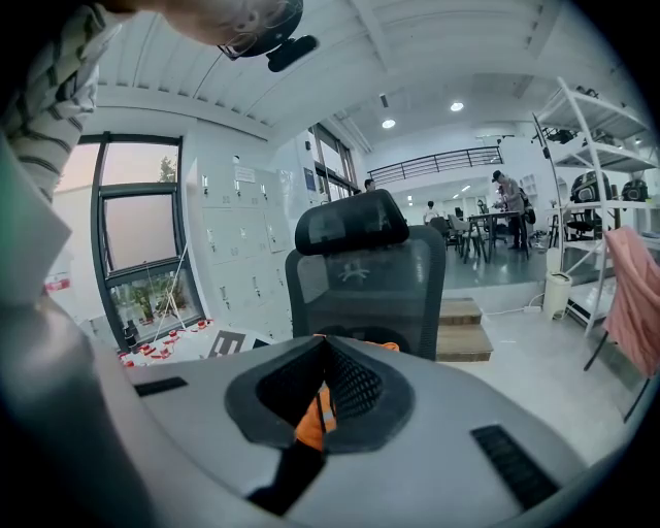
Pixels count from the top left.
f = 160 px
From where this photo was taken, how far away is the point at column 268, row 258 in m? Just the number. 1.46
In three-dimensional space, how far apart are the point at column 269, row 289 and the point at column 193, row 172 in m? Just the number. 1.25
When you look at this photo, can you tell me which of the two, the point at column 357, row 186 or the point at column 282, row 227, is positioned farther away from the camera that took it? point at column 357, row 186
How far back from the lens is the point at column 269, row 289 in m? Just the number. 1.44
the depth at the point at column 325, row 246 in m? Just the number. 0.50
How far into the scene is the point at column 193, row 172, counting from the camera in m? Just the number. 0.96
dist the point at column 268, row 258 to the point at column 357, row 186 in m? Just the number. 4.76
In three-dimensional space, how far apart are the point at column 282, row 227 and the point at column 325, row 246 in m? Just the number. 1.27
